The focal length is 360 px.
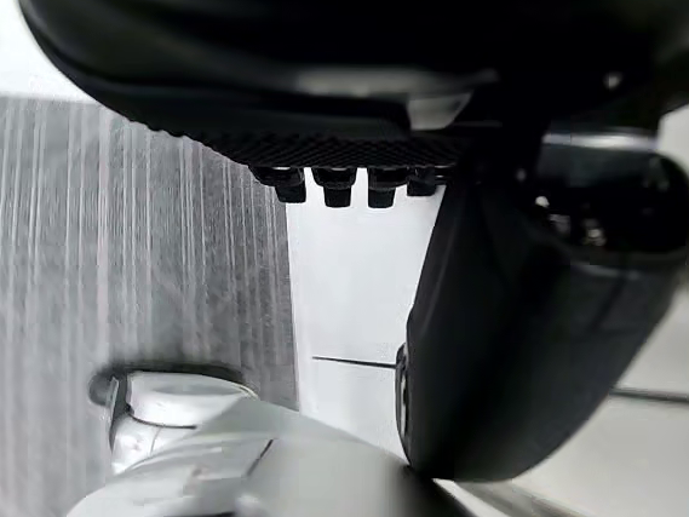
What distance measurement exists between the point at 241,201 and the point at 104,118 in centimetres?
23.9

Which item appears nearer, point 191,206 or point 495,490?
point 495,490

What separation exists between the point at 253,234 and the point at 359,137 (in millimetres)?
568

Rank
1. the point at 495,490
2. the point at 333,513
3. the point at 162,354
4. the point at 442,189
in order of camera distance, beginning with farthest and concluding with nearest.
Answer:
the point at 162,354
the point at 495,490
the point at 442,189
the point at 333,513

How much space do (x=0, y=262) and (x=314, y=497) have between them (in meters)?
0.625

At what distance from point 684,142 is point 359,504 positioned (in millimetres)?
118

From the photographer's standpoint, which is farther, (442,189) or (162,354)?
(162,354)

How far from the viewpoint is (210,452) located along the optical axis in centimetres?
15.4

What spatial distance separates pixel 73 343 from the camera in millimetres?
509

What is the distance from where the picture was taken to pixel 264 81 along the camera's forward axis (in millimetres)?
51

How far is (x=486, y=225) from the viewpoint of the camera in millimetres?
50

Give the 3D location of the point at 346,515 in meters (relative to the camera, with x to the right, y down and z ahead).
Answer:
(0.001, 0.059, 0.082)

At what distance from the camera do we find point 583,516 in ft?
0.357

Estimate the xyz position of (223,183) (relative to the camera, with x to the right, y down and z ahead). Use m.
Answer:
(-0.201, -0.126, 0.613)

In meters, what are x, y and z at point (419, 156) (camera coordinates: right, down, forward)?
(0.014, -0.019, 0.067)

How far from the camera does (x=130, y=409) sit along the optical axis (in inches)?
19.49

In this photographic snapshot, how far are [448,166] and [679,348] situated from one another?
74 mm

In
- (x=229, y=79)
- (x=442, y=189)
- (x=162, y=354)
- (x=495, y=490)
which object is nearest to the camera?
(x=229, y=79)

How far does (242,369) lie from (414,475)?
52.8cm

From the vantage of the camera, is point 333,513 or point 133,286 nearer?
point 333,513

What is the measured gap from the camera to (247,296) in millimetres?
585

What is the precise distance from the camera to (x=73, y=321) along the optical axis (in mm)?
514

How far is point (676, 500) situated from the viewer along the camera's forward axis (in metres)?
0.083
